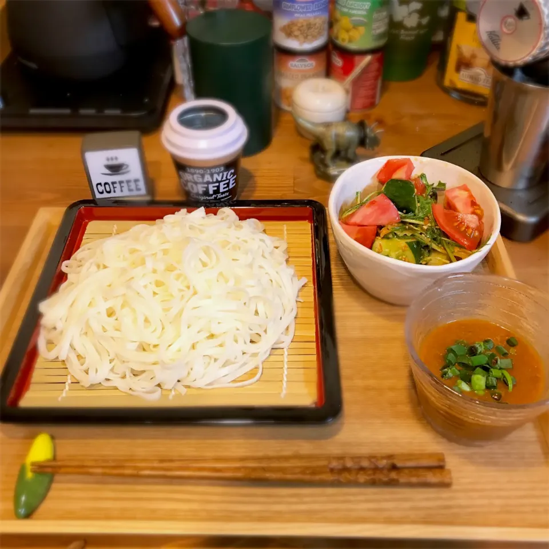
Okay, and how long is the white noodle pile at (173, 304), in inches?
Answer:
6.6
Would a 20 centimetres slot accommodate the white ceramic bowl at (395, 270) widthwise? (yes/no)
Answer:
yes
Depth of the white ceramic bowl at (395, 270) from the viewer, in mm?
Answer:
484
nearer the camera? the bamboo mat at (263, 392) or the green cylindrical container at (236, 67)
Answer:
bamboo mat
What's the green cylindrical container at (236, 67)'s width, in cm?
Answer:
6.4
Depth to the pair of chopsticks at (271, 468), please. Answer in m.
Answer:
0.448
